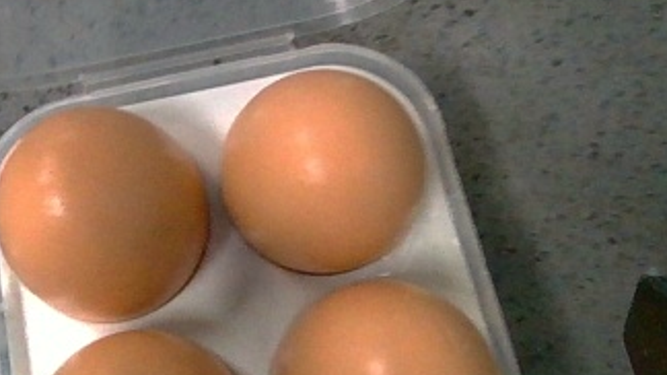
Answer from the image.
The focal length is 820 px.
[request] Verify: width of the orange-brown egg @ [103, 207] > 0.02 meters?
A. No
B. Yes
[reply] B
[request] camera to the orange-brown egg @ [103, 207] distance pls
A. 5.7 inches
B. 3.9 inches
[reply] A
